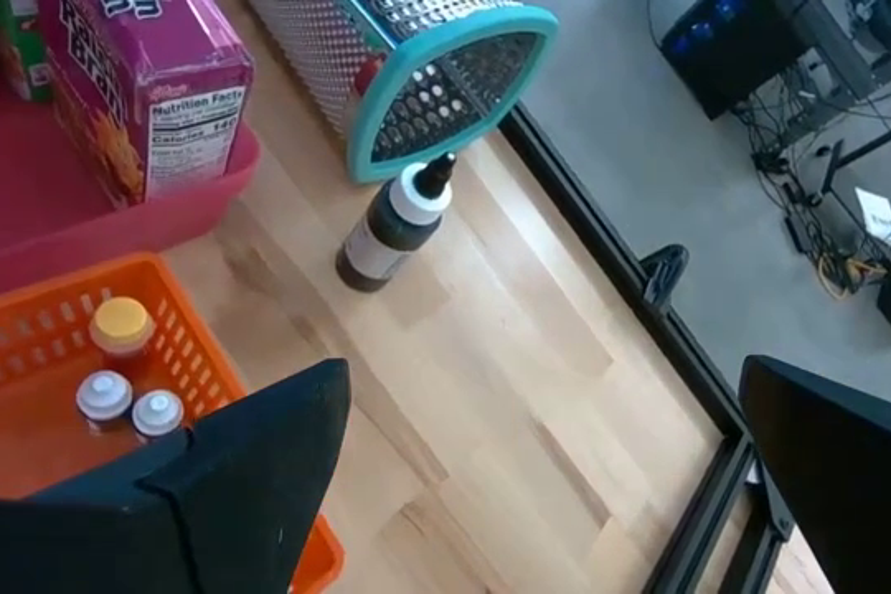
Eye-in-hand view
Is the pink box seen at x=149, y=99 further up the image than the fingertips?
yes
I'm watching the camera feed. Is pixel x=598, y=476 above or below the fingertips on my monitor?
below
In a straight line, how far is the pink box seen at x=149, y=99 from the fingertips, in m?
0.175 m
